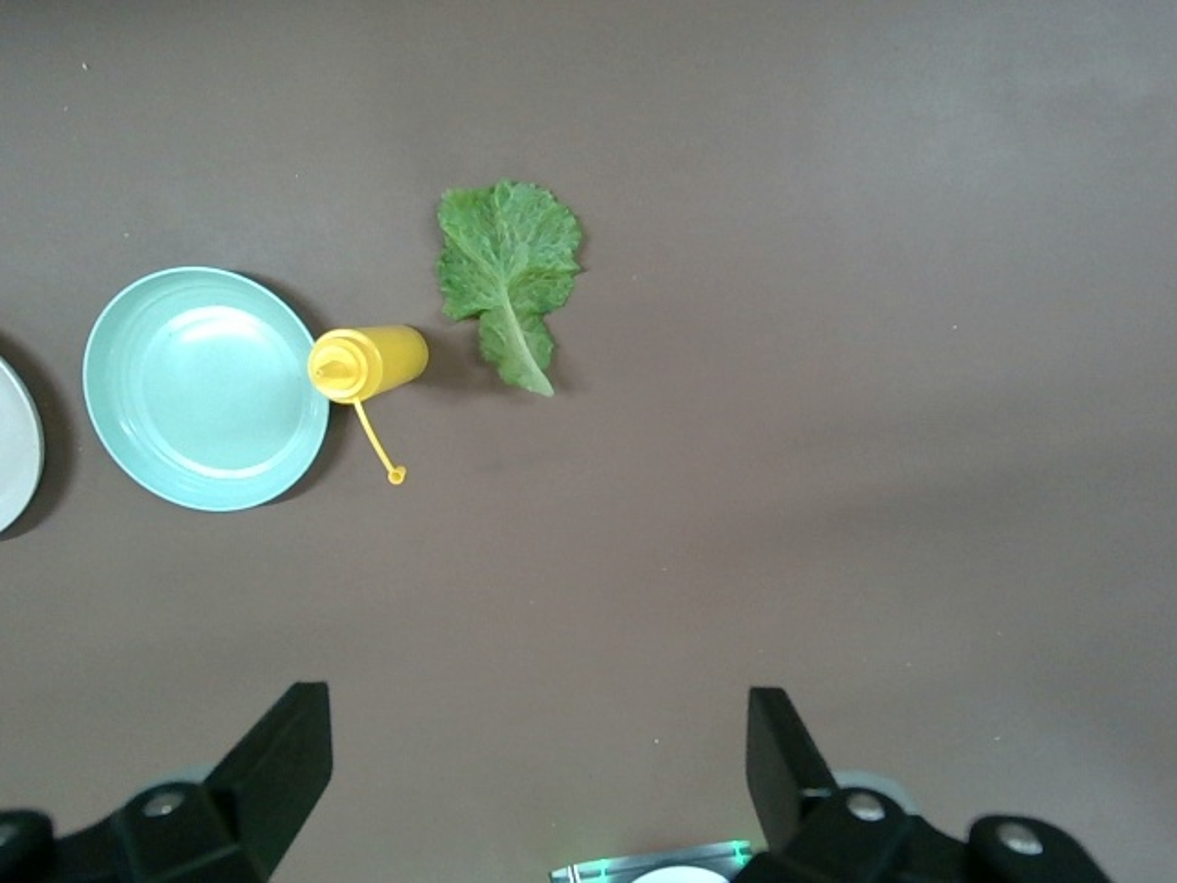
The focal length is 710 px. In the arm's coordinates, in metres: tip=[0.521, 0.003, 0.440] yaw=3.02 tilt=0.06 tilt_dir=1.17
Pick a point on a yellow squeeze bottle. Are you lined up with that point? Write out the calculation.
Yellow squeeze bottle: at (357, 363)
Spot straight below the gripper: (583, 424)
Offset right in the picture ≈ -0.137 m
Offset up in the picture ≈ 0.061 m
Picture right, in the arm's axes = (cos(yaw), sin(yaw)) = (cos(3.02), sin(3.02)) = (-0.993, 0.121)
Picture up, in the arm's axes = (-sin(yaw), cos(yaw)) = (-0.121, -0.993)
Move = offset right × picture right + offset up × picture up = -0.137 × (-0.993, 0.121) + 0.061 × (-0.121, -0.993) = (0.129, -0.077) m
New position = tip + move = (0.521, 0.003) + (0.129, -0.077) = (0.650, -0.074) m
Length of the move = √(0.129² + (-0.077)²) = 0.150 m
Lined up (within 0.02 m)? 0.150 ≥ 0.02, so no
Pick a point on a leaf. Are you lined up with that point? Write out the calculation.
Leaf: at (508, 267)
Spot straight below the gripper: (583, 424)
Offset right in the picture ≈ -0.058 m
Offset up in the picture ≈ 0.127 m
Picture right, in the arm's axes = (cos(yaw), sin(yaw)) = (cos(3.02), sin(3.02)) = (-0.993, 0.121)
Picture up, in the arm's axes = (-sin(yaw), cos(yaw)) = (-0.121, -0.993)
Move = offset right × picture right + offset up × picture up = -0.058 × (-0.993, 0.121) + 0.127 × (-0.121, -0.993) = (0.042, -0.133) m
New position = tip + move = (0.521, 0.003) + (0.042, -0.133) = (0.563, -0.130) m
Length of the move = √(0.042² + (-0.133)²) = 0.139 m
Lined up (within 0.02 m)? 0.139 ≥ 0.02, so no
